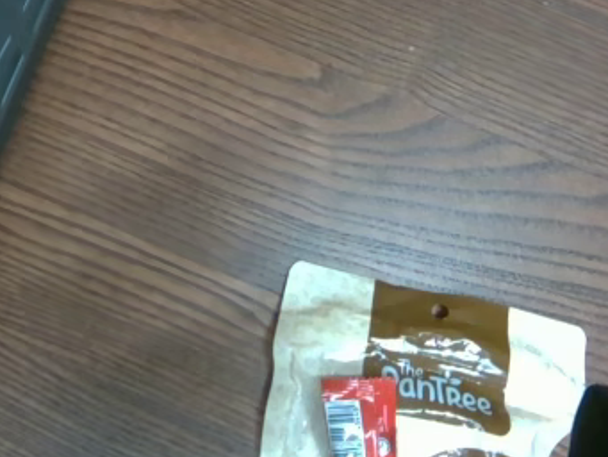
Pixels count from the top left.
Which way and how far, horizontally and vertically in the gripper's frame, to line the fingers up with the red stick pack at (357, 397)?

Shift 4.6 cm right and 11.6 cm down.

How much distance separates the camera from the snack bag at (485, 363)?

27.7 cm from the camera.

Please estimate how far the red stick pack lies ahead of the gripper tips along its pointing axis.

That'd be 12.7 cm.

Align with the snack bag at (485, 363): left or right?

Looks like right.

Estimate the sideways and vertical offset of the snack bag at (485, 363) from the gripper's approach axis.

Shift 11.1 cm right and 11.4 cm down.

